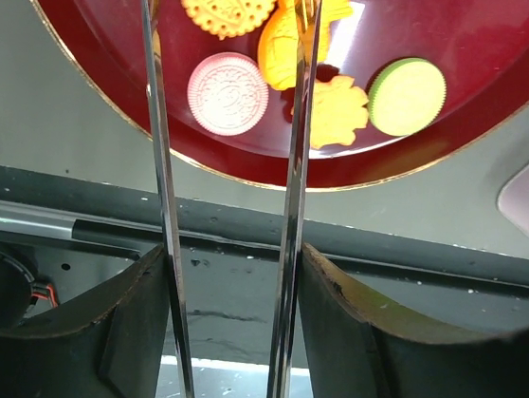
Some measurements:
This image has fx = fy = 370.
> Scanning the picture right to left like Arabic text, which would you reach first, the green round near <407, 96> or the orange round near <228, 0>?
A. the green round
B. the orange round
A. the green round
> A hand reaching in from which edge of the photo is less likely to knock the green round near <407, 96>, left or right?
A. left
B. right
A. left
